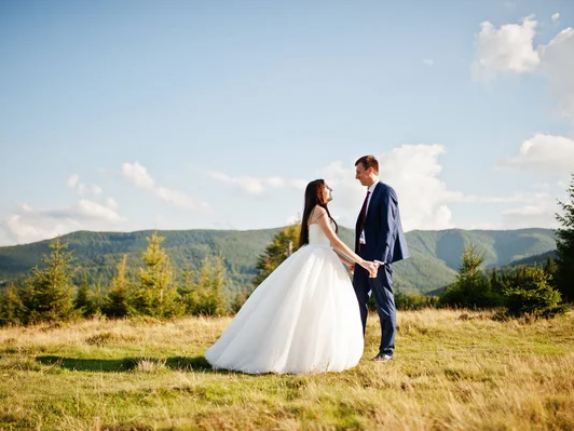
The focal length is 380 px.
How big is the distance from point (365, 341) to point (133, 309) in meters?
23.5

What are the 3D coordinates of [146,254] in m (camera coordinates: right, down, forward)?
(-12.18, 3.38, 32.50)

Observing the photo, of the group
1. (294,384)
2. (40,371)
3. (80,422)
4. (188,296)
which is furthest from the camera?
(188,296)

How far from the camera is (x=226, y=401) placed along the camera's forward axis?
435 cm

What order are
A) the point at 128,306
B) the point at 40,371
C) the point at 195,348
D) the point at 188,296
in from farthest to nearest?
the point at 188,296 > the point at 128,306 > the point at 195,348 > the point at 40,371

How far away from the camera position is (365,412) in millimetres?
3592

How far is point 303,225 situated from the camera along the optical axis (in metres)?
6.93

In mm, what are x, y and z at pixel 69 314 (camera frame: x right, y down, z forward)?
(-17322, 7933, 29955)

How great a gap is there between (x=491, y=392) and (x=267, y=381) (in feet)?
9.16

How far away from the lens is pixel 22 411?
4160 mm

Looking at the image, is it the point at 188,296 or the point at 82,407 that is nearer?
the point at 82,407

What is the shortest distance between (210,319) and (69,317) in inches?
800

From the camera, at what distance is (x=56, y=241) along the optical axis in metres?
29.6

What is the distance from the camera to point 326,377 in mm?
5325

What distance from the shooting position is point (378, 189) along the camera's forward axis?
6894 millimetres

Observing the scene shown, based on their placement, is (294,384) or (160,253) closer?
(294,384)

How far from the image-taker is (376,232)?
682 centimetres

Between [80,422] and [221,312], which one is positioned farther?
[221,312]

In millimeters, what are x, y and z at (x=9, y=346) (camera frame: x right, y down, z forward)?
(-6465, 3045, 8752)

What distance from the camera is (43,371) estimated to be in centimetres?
634

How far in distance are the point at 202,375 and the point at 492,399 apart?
384 cm

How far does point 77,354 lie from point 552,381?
8415mm

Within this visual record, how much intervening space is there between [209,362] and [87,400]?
232cm
